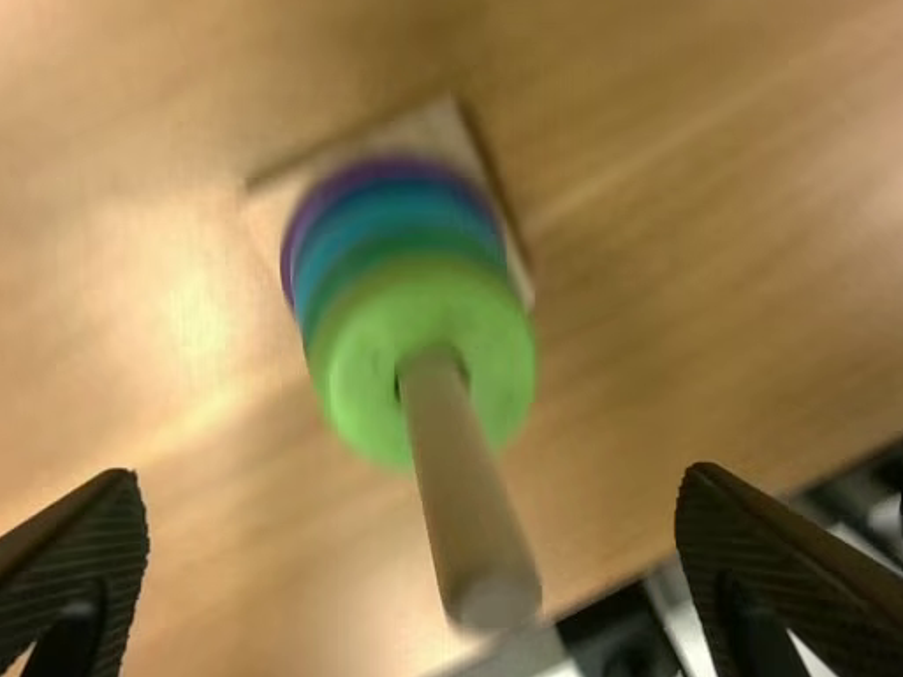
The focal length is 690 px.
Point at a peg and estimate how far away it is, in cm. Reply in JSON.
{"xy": [469, 535], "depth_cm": 9.9}
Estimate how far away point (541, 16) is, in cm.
25.0
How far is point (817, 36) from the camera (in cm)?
26.3
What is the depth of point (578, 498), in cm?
31.7
